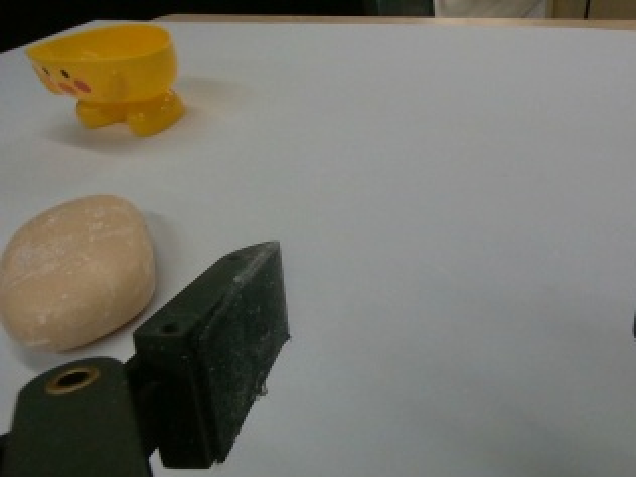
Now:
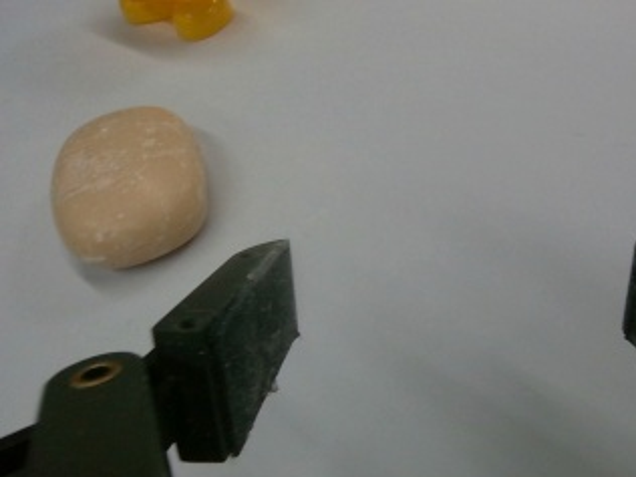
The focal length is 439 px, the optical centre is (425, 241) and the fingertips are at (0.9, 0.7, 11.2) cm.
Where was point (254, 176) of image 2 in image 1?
[203, 248]
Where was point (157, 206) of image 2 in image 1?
[102, 283]
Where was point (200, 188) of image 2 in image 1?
[147, 262]
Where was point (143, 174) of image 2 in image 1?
[89, 254]
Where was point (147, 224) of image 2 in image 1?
[93, 301]
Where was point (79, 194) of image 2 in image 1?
[23, 281]
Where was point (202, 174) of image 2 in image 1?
[149, 249]
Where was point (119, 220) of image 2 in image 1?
[63, 300]
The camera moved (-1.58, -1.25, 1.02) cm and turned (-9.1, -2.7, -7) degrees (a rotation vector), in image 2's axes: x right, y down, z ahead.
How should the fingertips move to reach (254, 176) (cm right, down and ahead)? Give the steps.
In image 1: (203, 248)
Lens distortion: small
With the camera's turn undone = (203, 248) rotated by (9.1, 2.7, 7) degrees = (230, 153)
Parallax in x = 230 - 254 = -24 px
Pixels from centre = 230 - 425 = -195 px
Depth = (focal length * move right - pixels from centre * move ahead) / parallax = (439 * (-1.58) - (-195) * 1.02) / (-24) = (-693.62 - (-198.9)) / (-24) = -494.72 / (-24) = 20.6 cm
Right of the camera = (x - centre x) * depth / focal length = (254 - 425) * 20.6 / 439 = -8.0 cm
Down from the camera = (y - centre y) * depth / focal length = (176 - 241) * 20.6 / 439 = -3.1 cm
From the fingertips = (right, down, depth) - fingertips = (-8.0, -3.1, 20.6) - (0.9, 0.7, 11.2) = (-8.9, -3.8, 9.4) cm
Between the fingers? no
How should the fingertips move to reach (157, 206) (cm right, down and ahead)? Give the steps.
In image 1: (102, 283)
Lens distortion: small
With the camera's turn undone = (102, 283) rotated by (9.1, 2.7, 7) degrees = (133, 176)
Parallax in y = 176 - 206 = -30 px
Pixels from centre = 176 - 241 = -65 px
Depth = (focal length * move down - pixels from centre * move ahead) / parallax = (439 * (-1.25) - (-65) * 1.02) / (-30) = (-548.75 - (-66.3)) / (-30) = -482.45 / (-30) = 16.1 cm
Right of the camera = (x - centre x) * depth / focal length = (157 - 425) * 16.1 / 439 = -9.8 cm
Down from the camera = (y - centre y) * depth / focal length = (206 - 241) * 16.1 / 439 = -1.3 cm
From the fingertips = (right, down, depth) - fingertips = (-9.8, -1.3, 16.1) - (0.9, 0.7, 11.2) = (-10.7, -2.0, 4.9) cm
Between the fingers? no
